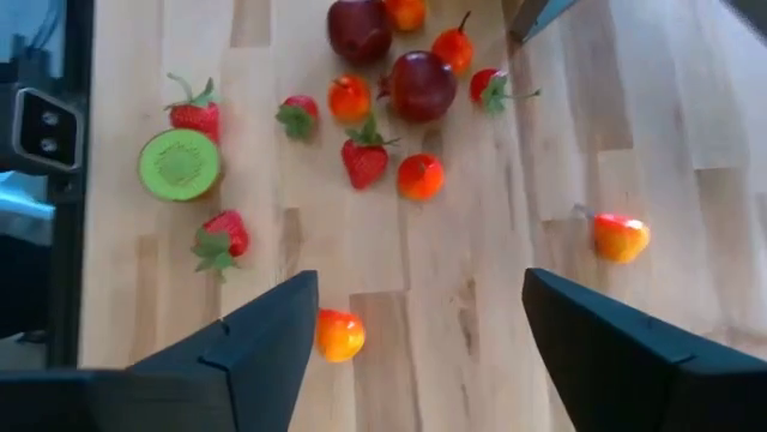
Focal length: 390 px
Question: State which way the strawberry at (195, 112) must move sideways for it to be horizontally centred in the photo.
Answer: right

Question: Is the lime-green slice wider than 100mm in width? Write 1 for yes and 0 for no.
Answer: 0

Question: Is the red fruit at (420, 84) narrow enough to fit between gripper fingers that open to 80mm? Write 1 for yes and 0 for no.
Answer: 1

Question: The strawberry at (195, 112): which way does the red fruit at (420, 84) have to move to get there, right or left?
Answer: left

